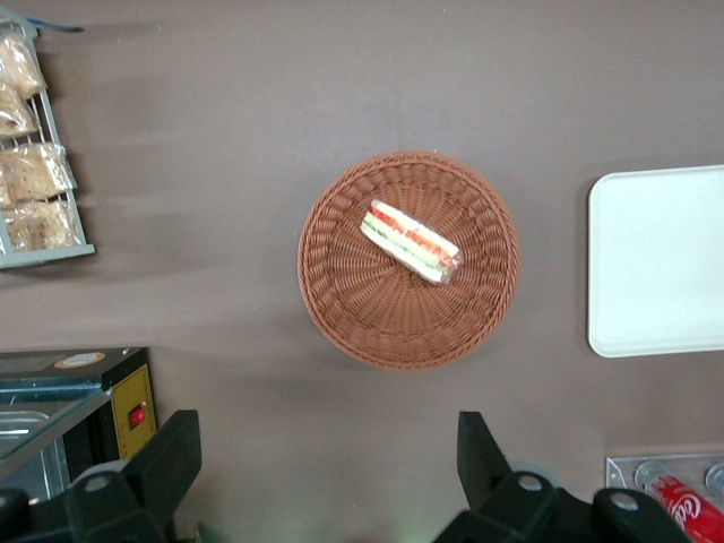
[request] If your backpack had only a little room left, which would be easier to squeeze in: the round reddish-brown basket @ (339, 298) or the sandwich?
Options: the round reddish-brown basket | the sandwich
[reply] the sandwich
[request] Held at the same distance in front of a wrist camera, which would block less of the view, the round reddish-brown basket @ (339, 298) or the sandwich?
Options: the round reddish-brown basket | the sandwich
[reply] the sandwich
